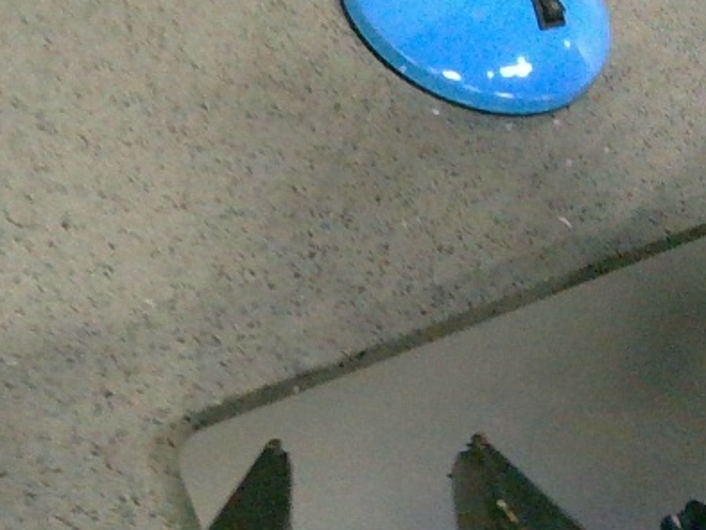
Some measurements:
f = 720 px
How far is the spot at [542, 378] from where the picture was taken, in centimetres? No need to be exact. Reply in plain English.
The distance between the lens and the spot at [542, 378] is 27 cm.
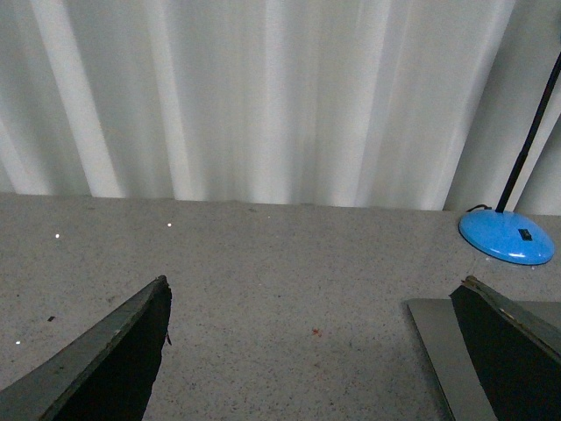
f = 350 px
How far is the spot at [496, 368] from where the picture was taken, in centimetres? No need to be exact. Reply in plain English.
The distance between the lens and the spot at [496, 368] is 8 cm.
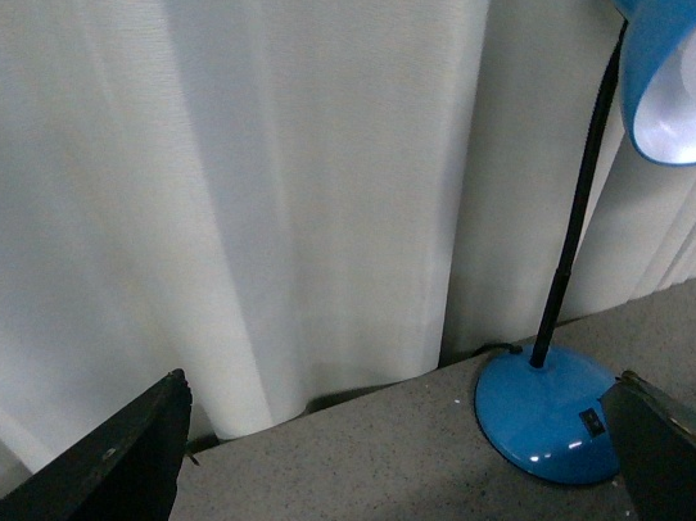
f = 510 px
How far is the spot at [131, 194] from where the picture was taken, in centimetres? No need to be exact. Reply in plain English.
The distance between the lens and the spot at [131, 194] is 28 cm.
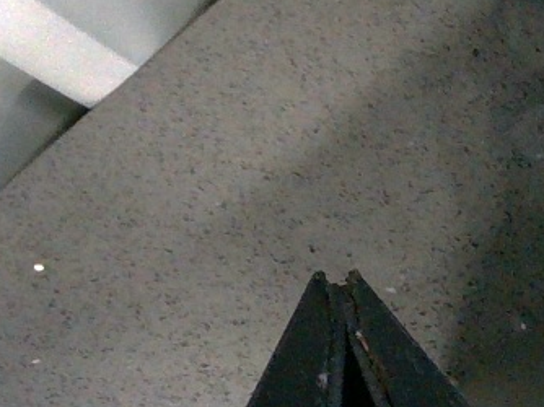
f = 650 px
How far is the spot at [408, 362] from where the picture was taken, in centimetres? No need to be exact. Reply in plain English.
The distance between the lens and the spot at [408, 362] is 8 cm.
